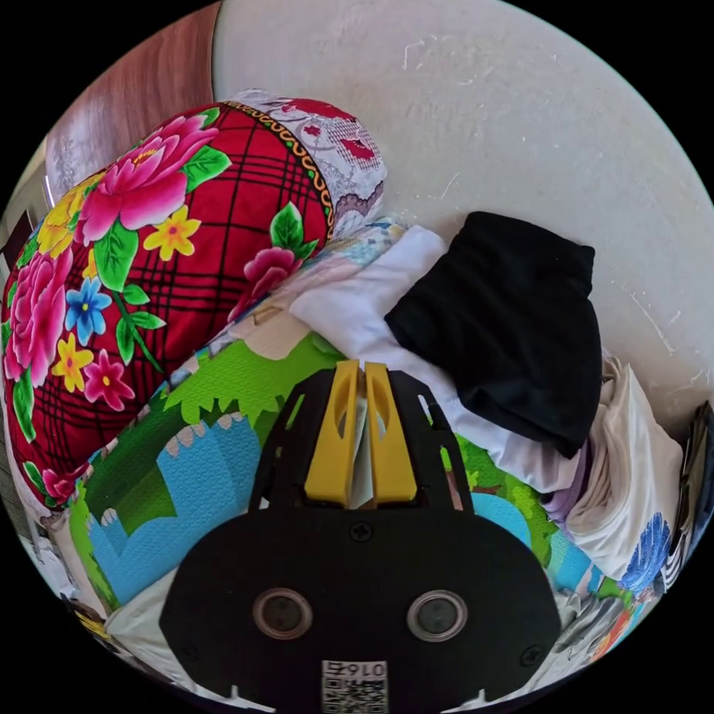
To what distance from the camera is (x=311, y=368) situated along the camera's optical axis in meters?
0.25

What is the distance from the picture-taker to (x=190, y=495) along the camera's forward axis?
0.533 ft

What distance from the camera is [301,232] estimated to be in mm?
274

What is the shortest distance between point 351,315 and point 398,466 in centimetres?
22.7

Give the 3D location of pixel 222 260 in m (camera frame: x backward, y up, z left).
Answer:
(-0.216, 0.116, 0.160)

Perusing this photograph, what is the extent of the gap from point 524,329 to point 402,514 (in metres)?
0.27

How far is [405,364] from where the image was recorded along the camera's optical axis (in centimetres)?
24.6

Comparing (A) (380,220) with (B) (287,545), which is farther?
(A) (380,220)

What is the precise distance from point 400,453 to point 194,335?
27.1 centimetres

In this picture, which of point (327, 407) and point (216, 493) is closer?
point (327, 407)

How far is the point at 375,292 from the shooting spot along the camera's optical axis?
30.0cm

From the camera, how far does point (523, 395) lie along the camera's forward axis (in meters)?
0.17

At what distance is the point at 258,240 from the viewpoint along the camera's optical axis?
237 mm

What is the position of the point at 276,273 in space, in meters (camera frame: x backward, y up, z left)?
(-0.282, 0.118, 0.114)

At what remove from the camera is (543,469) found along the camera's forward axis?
0.17 m

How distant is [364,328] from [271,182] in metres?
0.23

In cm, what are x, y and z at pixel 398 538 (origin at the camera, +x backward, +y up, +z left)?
(-4.1, -4.4, -1.0)

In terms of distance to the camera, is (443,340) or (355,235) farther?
(355,235)

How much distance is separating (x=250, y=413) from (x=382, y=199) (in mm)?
468

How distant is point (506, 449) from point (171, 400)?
0.41 meters

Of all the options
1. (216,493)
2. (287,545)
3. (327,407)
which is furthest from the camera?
(216,493)

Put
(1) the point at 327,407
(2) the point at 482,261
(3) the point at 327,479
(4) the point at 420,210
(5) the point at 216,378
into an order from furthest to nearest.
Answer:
1. (4) the point at 420,210
2. (2) the point at 482,261
3. (5) the point at 216,378
4. (1) the point at 327,407
5. (3) the point at 327,479

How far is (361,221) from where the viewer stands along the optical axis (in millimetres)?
393
